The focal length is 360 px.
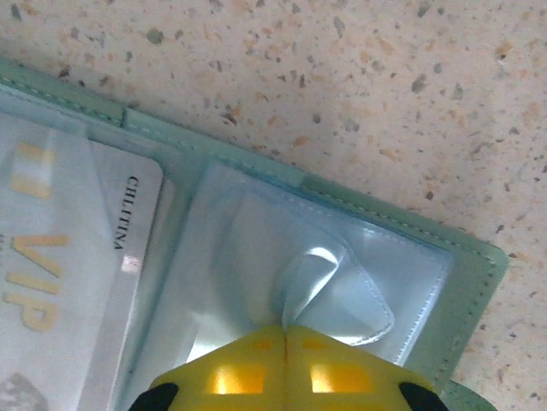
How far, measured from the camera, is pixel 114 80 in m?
0.085

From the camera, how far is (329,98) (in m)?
0.086

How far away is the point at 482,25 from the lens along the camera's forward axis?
0.082 meters

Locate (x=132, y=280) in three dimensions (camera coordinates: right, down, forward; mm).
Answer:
(-36, 19, 90)

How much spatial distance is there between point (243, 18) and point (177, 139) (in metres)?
0.032

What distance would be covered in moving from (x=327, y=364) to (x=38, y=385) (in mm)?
77

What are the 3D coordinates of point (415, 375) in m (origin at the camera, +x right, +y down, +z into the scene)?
(0.026, 0.031, 0.064)

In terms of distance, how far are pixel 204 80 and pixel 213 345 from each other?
2.62 inches

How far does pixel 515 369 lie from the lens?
103mm

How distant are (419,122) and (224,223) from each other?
54mm

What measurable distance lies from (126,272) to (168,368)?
1.11 inches

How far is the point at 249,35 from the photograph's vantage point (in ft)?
0.271

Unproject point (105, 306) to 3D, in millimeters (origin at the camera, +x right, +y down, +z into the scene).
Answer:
(-43, 26, 90)

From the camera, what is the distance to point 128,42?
0.083 meters

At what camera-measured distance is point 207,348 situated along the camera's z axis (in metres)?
0.093

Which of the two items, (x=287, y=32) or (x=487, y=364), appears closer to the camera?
(x=287, y=32)

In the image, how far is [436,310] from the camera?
97 millimetres

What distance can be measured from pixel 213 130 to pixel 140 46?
2.5 centimetres

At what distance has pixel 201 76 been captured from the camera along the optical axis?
8.5 centimetres
